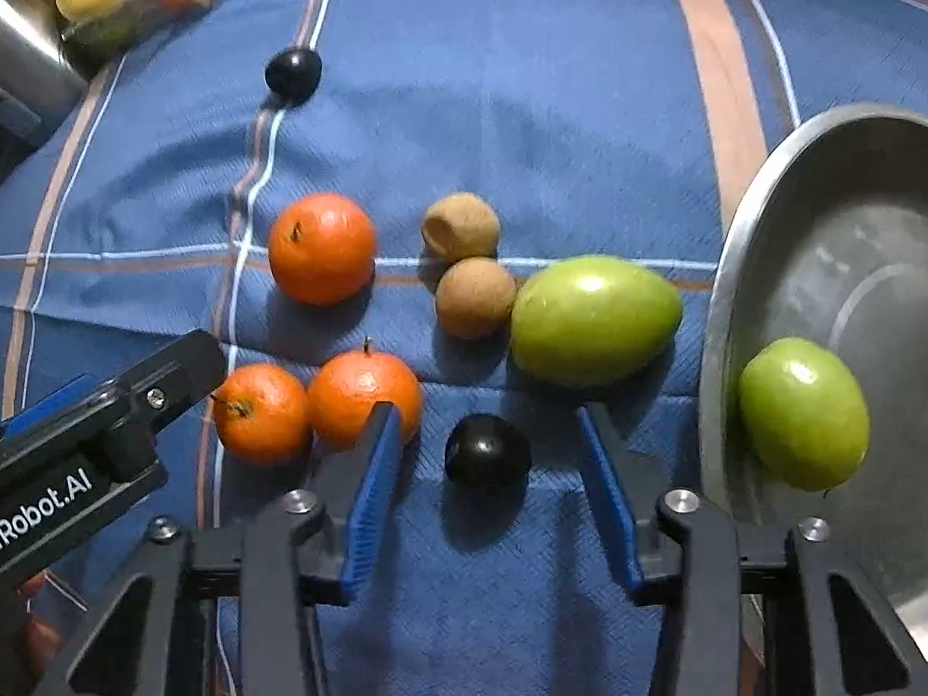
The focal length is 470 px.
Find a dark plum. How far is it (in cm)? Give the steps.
Position in the image: (487, 449)
Endpoints: (445, 445), (531, 459)
Size in pixels = √((531 - 445)² + (459 - 445)²) = 87 px
True size ≈ 2.6 cm
Depth = focal length · true size / size in pixels = 470 · 2.6 / 87 = 14.0 cm
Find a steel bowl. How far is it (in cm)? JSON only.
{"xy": [866, 154], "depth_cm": 13.5}
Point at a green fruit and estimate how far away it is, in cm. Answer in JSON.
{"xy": [803, 413], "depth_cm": 10.6}
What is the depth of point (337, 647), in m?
0.134
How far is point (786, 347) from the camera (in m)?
0.118
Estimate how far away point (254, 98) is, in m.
0.208
